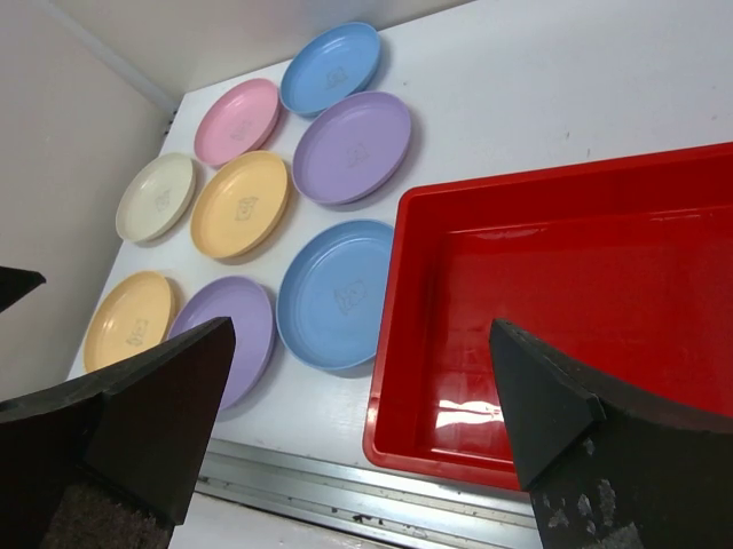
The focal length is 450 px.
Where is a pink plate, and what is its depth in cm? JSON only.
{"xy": [241, 120], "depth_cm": 85.4}
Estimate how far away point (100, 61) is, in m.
0.89
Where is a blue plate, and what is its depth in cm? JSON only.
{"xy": [335, 283], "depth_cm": 59.2}
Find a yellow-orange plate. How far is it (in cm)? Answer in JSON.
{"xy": [241, 206], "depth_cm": 74.3}
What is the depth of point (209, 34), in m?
0.85
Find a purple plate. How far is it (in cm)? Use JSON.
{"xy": [349, 151], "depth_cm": 68.1}
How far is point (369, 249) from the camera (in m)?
0.59
